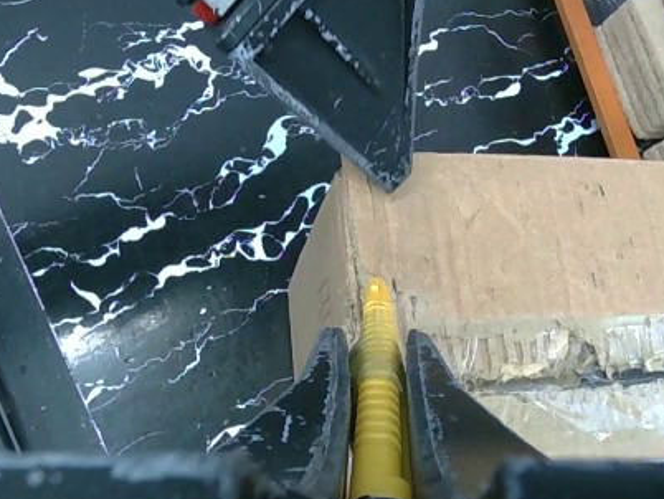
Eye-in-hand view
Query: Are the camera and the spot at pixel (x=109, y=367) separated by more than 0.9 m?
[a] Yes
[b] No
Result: [b] No
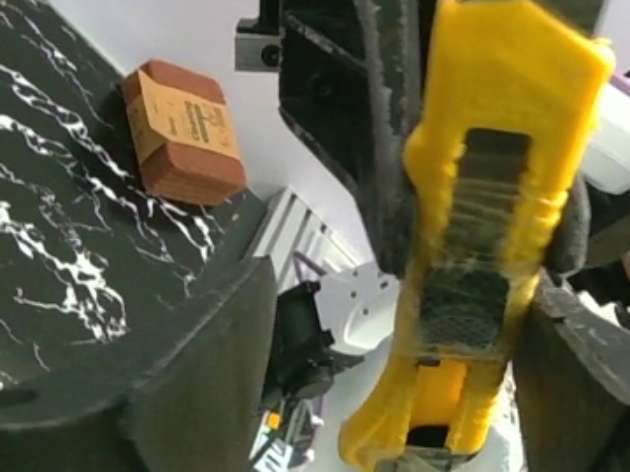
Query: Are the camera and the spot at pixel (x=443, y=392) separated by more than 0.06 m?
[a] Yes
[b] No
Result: [a] Yes
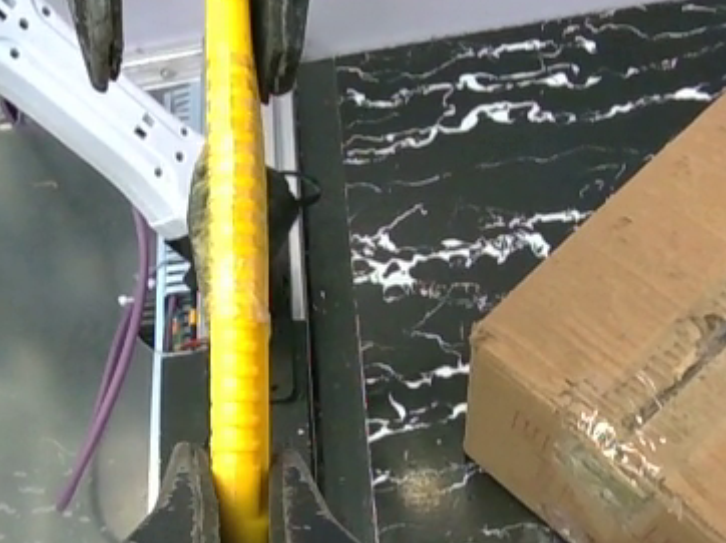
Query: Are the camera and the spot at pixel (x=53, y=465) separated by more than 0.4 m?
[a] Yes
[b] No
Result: [a] Yes
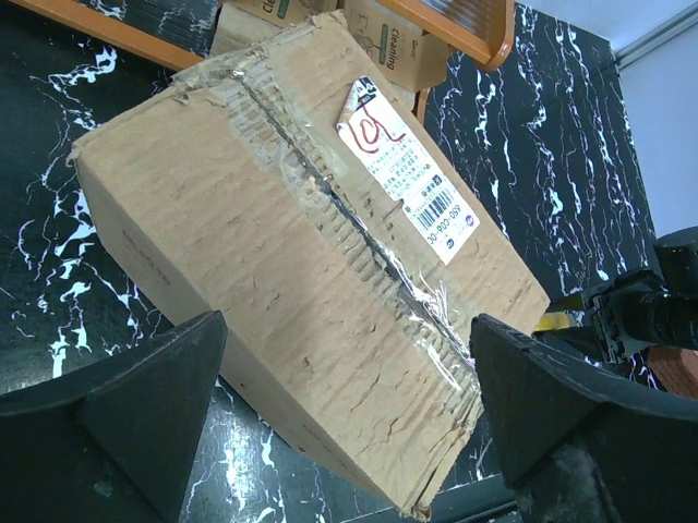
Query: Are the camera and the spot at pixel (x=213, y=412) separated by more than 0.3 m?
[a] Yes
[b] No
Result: [a] Yes
